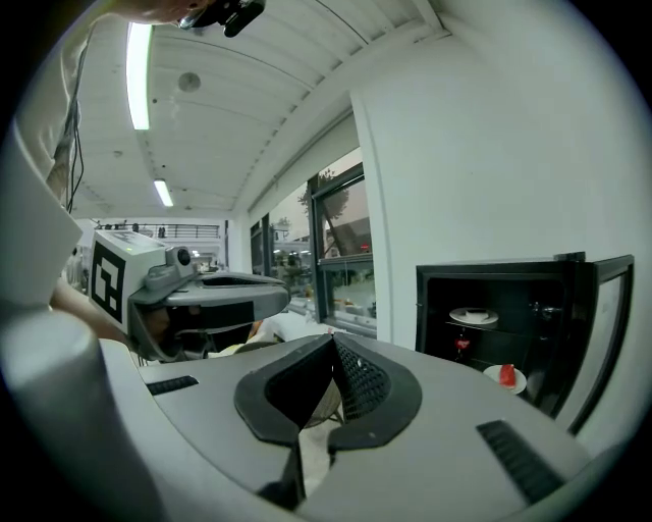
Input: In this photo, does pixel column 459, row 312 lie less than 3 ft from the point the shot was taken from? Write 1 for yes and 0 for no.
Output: 1
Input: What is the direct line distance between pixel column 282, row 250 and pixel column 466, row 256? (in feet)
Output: approximately 7.4 ft
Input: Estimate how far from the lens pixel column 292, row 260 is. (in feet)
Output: approximately 6.9 ft
